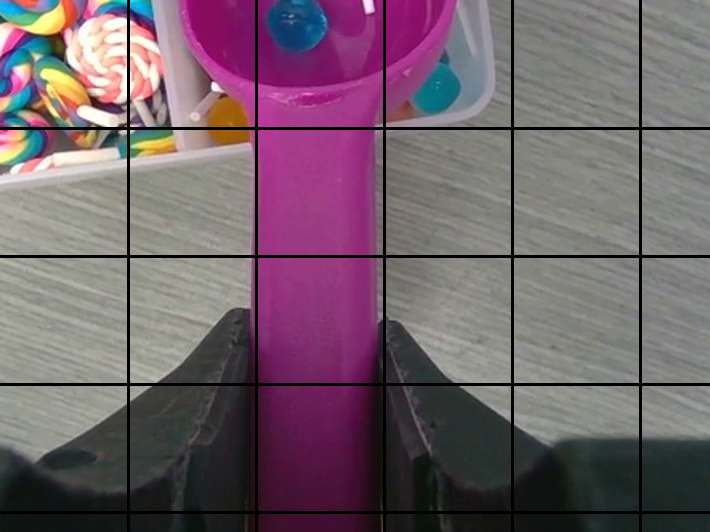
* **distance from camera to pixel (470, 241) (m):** 0.218
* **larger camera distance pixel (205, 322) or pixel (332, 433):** pixel (205, 322)
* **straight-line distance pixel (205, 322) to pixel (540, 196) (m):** 0.113
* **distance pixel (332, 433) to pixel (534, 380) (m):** 0.126
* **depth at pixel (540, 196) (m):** 0.217
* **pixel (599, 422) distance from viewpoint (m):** 0.226
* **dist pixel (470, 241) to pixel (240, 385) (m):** 0.125
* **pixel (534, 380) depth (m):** 0.224
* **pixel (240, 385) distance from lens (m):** 0.109
